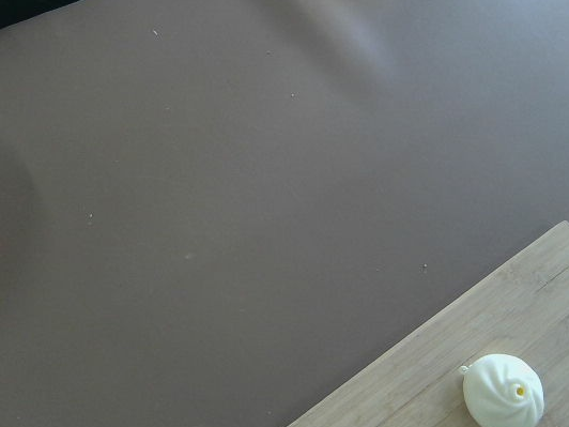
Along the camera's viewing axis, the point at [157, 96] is 48.9cm out.
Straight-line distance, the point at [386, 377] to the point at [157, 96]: 33.2cm.
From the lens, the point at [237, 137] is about 47.9cm away.
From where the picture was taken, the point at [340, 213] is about 45.7cm away.
